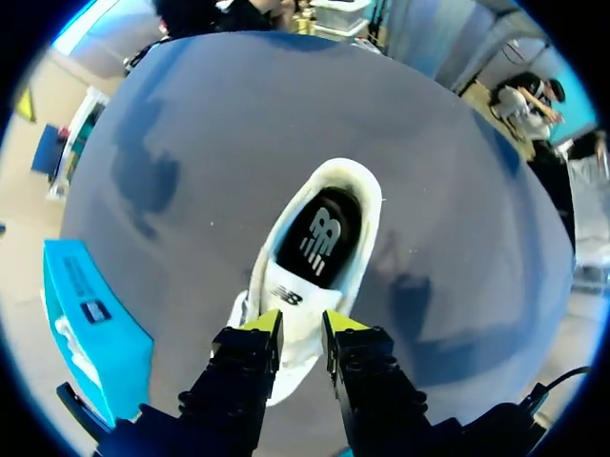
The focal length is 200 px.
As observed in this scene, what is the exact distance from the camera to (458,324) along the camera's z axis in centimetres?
20.3

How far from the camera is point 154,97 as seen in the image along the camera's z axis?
0.279 m

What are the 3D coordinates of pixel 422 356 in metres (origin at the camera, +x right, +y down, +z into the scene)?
(0.166, 0.173, 0.205)

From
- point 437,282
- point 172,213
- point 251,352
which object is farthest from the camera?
point 172,213

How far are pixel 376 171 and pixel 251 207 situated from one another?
15.9 centimetres

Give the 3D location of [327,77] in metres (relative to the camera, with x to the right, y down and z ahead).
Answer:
(0.037, -0.241, 0.243)

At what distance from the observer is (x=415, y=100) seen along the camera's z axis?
22.9 centimetres

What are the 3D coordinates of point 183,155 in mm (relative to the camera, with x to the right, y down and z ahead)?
(-184, -119, 254)

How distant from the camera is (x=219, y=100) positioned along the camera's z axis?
0.841 feet

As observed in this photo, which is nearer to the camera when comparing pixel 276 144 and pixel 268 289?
pixel 268 289

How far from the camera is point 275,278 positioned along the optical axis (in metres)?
0.120

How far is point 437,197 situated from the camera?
21.9 centimetres

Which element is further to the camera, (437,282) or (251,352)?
(437,282)

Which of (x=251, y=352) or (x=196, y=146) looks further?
(x=196, y=146)

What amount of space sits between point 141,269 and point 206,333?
15.5 centimetres

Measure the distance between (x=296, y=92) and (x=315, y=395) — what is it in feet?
1.430

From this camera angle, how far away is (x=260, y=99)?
24.9 cm

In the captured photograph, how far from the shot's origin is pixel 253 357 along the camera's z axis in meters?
0.068

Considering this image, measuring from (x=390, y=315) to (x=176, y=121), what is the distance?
44.5 centimetres

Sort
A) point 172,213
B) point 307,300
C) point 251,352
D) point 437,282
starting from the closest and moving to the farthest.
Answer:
point 251,352
point 307,300
point 437,282
point 172,213

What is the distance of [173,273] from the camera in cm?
24.3

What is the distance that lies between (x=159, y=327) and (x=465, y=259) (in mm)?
473

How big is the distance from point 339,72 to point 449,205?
258 mm
